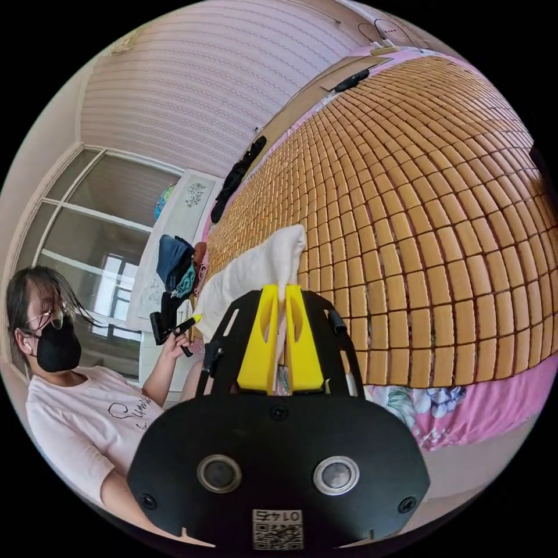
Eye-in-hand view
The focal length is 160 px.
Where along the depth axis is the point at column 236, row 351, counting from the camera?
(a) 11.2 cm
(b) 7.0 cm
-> (b)
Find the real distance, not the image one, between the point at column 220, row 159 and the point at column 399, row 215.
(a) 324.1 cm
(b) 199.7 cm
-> (b)
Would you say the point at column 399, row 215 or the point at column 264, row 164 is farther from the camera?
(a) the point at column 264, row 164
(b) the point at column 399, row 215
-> (a)
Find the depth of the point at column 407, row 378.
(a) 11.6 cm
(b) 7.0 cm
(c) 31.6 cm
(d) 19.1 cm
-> (a)
